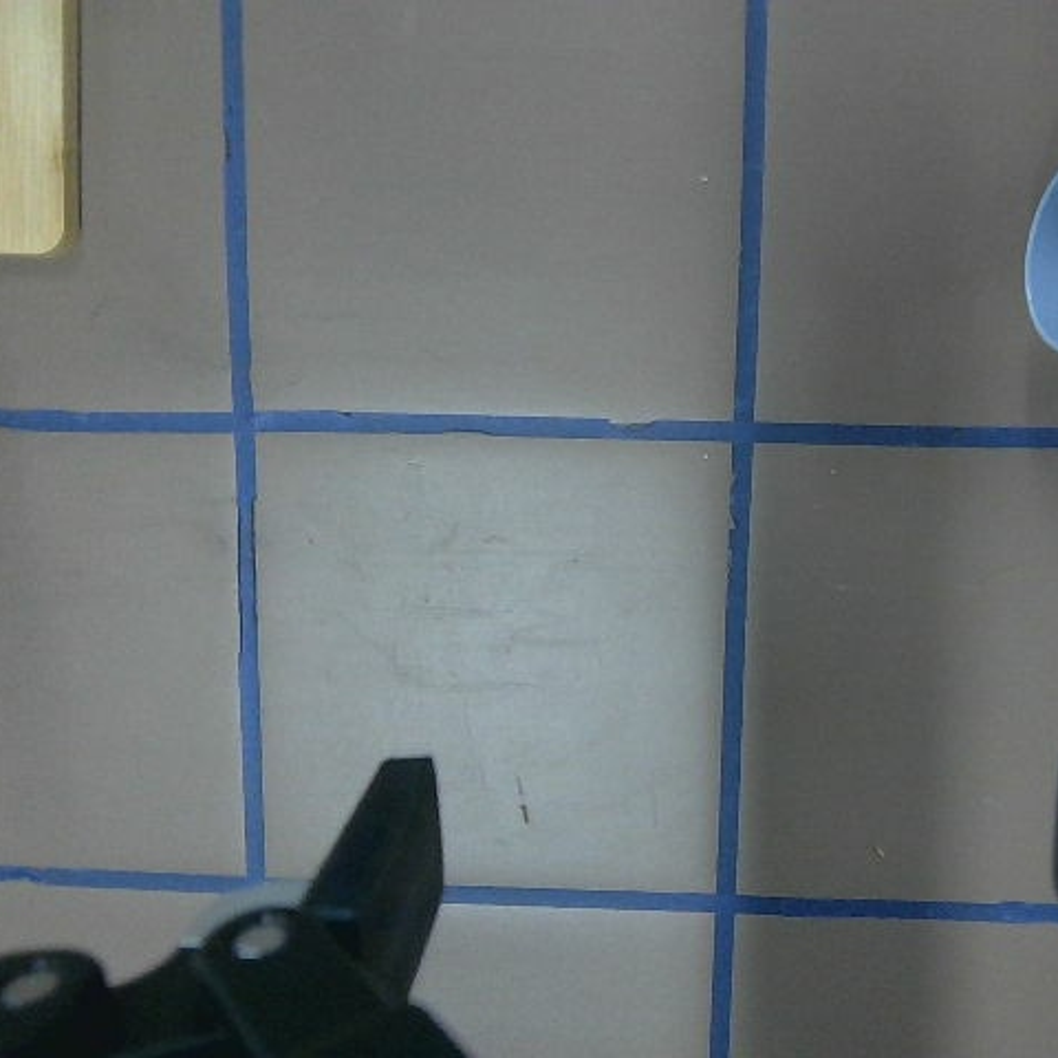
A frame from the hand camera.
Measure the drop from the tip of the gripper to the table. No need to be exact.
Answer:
336 mm
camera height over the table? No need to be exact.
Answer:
488 mm
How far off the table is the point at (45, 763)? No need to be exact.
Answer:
0 mm
